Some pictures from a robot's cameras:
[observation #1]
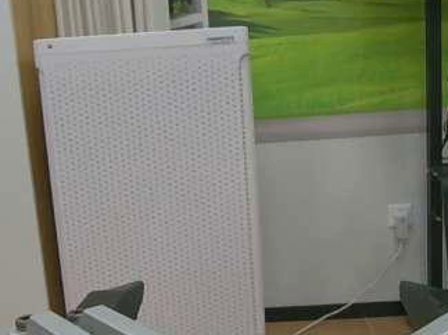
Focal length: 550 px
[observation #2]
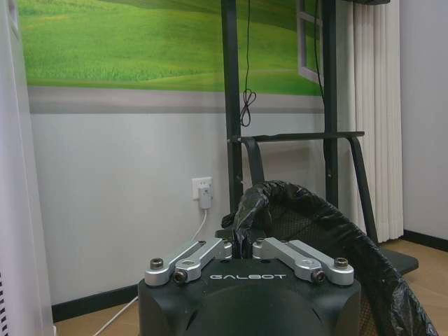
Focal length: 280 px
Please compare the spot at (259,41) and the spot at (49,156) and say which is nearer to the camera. the spot at (49,156)
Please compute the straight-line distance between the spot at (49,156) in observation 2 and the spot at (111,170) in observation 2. 0.19m
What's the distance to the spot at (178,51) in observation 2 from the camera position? 1.04m
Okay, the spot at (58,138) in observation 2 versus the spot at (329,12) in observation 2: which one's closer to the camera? the spot at (58,138) in observation 2
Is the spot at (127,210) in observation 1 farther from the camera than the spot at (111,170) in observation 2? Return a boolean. true
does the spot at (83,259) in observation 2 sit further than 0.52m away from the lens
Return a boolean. true
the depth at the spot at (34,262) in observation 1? 1.56m
